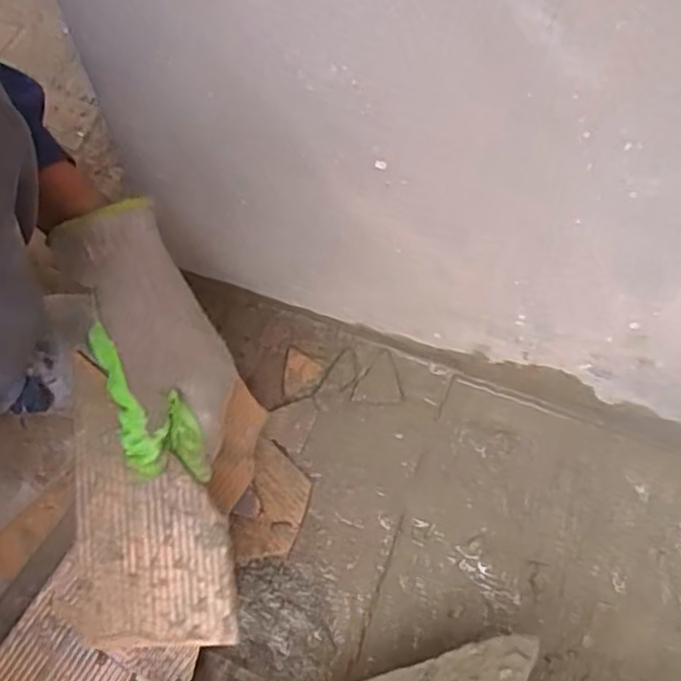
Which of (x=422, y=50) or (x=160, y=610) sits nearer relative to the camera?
(x=422, y=50)

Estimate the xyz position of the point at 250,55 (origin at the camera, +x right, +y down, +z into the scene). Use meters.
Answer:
(-0.044, -0.136, 0.323)

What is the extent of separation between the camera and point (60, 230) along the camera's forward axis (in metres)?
0.363

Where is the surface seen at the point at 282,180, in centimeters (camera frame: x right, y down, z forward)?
(-3.6, -9.7, 40.7)

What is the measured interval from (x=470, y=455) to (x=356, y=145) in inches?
11.89

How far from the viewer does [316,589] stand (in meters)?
0.507

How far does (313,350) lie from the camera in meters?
0.579

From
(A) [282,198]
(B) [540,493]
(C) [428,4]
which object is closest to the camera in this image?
(C) [428,4]

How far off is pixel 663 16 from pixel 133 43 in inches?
9.41

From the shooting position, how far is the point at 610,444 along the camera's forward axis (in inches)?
22.03

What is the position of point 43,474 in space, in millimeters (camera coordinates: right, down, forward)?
(-246, 111, 530)

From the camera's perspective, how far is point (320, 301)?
1.784 feet

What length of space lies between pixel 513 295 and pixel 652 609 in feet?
0.934

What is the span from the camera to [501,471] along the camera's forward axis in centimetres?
55.6

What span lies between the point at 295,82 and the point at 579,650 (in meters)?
0.453

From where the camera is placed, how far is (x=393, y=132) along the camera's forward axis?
341 mm

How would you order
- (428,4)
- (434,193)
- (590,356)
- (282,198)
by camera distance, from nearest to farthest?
(428,4) → (434,193) → (282,198) → (590,356)

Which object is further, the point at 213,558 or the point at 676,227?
the point at 213,558

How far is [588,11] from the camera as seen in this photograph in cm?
25.1

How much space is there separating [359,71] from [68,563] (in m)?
0.382

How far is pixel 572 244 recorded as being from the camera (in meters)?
0.372

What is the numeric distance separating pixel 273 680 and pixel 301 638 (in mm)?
36
